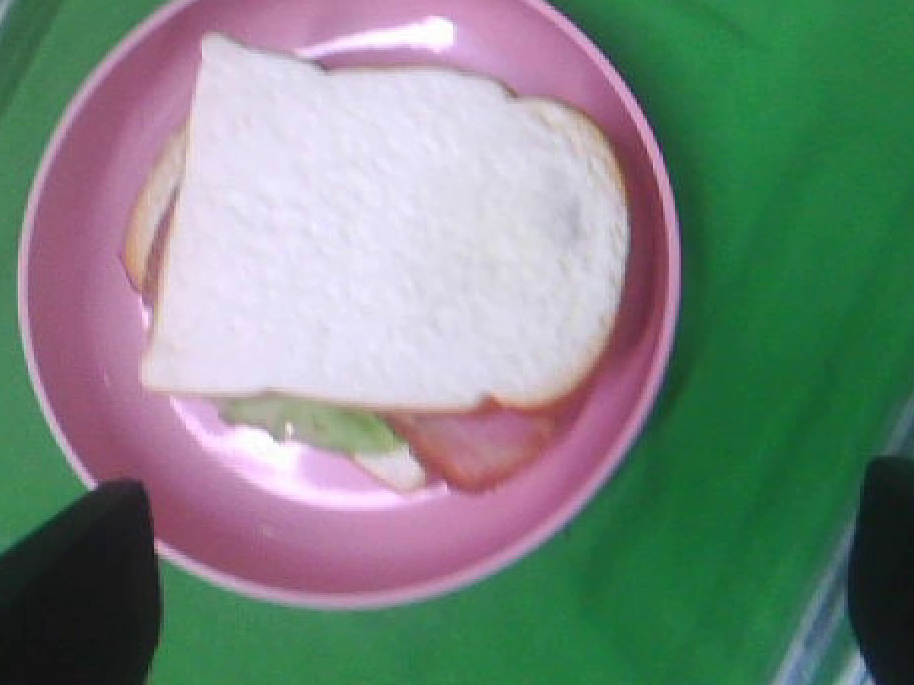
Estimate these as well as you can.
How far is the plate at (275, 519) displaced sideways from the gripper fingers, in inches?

2.6 in left or so.

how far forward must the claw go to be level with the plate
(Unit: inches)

Around 6.8 in to go.

